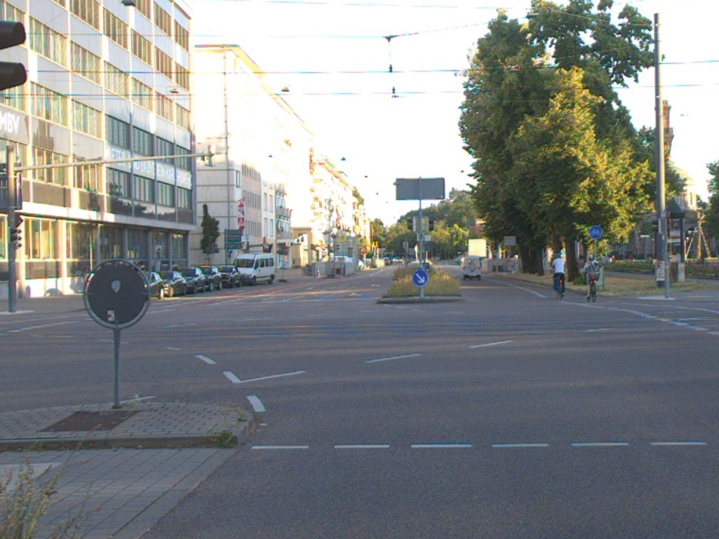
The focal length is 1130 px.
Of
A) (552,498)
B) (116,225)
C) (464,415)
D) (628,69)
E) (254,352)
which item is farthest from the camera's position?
(116,225)

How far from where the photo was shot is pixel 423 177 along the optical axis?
46.1 meters

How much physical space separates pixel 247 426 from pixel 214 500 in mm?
2713

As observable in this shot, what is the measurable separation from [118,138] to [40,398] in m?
66.3

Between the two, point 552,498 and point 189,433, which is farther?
point 189,433

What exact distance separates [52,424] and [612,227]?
4905 cm

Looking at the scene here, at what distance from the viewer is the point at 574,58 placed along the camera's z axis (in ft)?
219

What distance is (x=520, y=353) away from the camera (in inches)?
722

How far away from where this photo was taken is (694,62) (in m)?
22.8

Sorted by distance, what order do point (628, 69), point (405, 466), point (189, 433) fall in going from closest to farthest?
1. point (405, 466)
2. point (189, 433)
3. point (628, 69)

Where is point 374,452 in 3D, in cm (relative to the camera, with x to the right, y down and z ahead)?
(13, 148, 968)

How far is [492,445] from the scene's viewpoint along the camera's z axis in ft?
31.9

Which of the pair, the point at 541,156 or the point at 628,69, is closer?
the point at 541,156

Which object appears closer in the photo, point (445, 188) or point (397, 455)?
point (397, 455)

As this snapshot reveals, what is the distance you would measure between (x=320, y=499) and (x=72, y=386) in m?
8.30

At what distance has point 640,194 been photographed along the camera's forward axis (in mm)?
60263

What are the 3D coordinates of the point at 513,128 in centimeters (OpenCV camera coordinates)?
(947, -828, 6917)

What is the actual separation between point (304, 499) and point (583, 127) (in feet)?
174

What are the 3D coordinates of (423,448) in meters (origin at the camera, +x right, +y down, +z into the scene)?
(0.54, 1.45, 9.64)

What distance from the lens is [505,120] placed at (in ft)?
227

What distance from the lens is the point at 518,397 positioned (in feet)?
42.9

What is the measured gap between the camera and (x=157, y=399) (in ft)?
44.7

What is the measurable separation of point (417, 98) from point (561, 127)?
102ft
